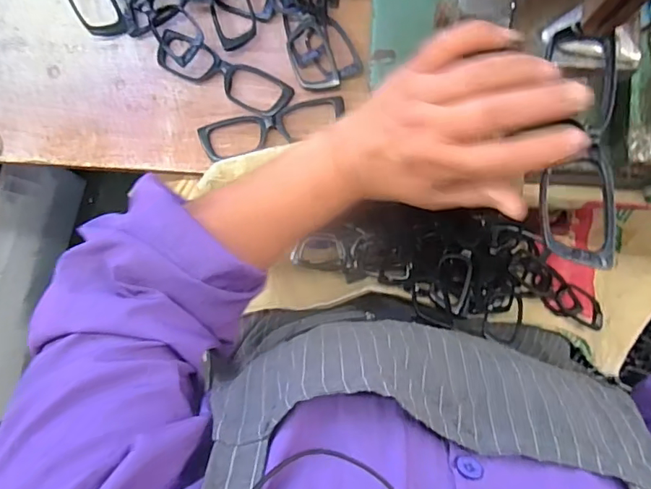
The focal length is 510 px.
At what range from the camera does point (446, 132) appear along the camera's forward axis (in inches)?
10.77

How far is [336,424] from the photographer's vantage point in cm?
24.3

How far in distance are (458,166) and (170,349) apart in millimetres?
193

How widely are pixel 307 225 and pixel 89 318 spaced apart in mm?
143

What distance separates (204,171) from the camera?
499mm

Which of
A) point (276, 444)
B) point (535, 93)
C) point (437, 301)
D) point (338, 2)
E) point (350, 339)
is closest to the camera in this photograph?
point (276, 444)

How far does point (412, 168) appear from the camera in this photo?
0.962 ft

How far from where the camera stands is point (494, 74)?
0.854 ft

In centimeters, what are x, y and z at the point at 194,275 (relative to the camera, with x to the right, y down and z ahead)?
(-8.1, 1.9, 31.6)

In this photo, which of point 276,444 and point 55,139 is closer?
point 276,444

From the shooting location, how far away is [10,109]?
512 millimetres

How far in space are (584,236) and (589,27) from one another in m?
0.45

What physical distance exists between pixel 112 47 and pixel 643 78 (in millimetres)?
481

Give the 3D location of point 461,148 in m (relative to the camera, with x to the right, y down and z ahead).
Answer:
(0.073, -0.051, 0.273)

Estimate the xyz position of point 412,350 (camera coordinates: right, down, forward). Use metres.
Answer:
(0.051, 0.062, 0.299)

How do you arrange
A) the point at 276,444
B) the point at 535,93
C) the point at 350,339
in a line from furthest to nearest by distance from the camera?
the point at 350,339, the point at 535,93, the point at 276,444

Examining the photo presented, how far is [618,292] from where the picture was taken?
0.79 metres

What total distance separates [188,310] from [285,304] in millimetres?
260

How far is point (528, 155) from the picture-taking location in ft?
0.88

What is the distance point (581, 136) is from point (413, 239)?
32.1cm

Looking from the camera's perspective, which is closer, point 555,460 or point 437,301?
point 555,460

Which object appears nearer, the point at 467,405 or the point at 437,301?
the point at 467,405

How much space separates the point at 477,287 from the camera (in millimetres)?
567
